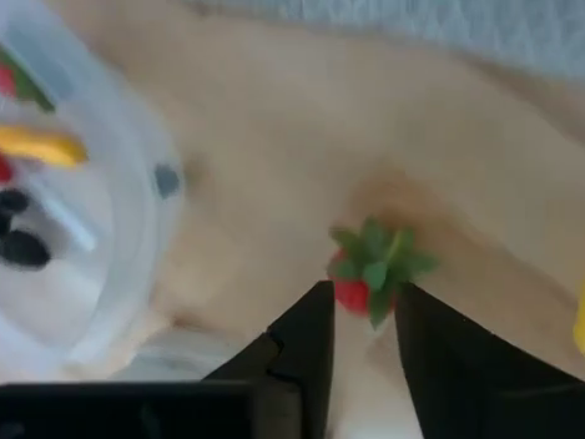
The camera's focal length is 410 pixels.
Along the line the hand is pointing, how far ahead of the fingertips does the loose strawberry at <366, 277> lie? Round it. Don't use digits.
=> four centimetres
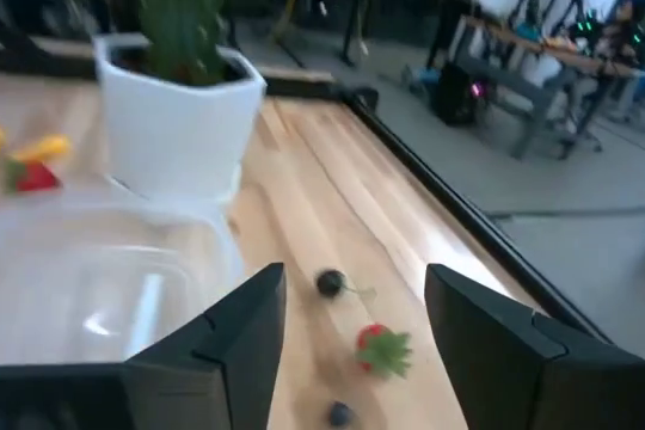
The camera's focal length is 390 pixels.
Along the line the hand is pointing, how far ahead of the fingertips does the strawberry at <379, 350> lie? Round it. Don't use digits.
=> thirteen centimetres
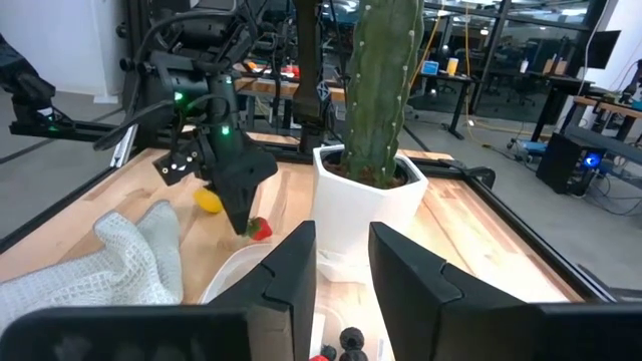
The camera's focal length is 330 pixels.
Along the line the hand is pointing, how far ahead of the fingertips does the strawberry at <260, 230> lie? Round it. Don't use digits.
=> thirty centimetres
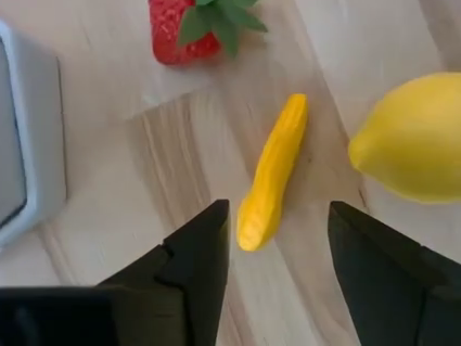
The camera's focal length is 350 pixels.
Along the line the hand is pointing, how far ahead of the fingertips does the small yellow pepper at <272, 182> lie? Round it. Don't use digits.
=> three centimetres
